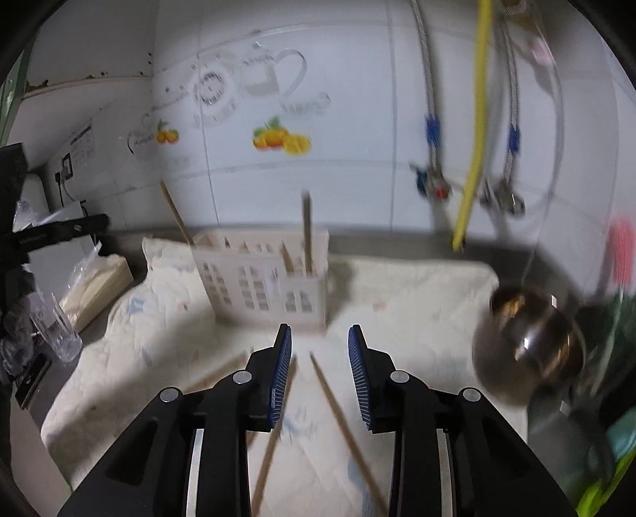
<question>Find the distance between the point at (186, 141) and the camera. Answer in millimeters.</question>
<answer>374 millimeters.</answer>
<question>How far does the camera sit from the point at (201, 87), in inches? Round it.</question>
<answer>12 inches.</answer>
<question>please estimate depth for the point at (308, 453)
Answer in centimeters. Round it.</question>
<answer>21 centimeters.</answer>
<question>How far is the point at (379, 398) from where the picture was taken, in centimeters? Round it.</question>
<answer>7 centimeters.</answer>
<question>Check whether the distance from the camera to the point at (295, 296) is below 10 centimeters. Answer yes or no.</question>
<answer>No.</answer>
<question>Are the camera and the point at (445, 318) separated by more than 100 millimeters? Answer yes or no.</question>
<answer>Yes.</answer>
